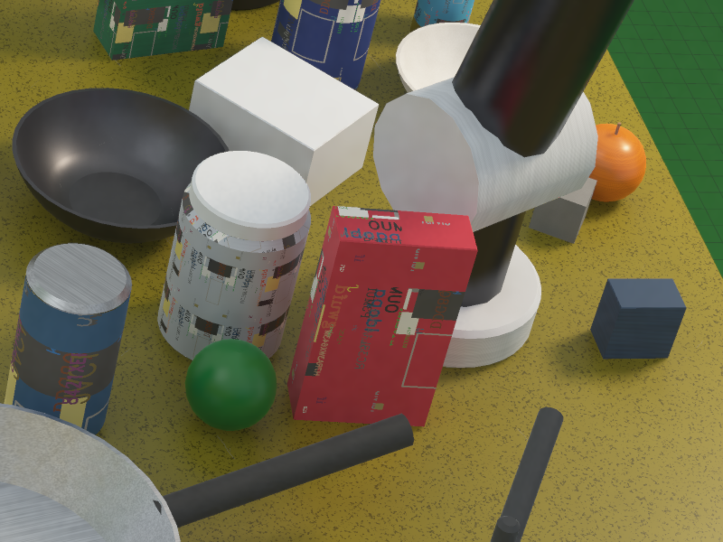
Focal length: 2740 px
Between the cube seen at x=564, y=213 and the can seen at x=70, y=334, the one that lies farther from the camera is the cube.
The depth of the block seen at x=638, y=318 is 192 centimetres.
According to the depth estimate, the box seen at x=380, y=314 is 177 centimetres from the camera.
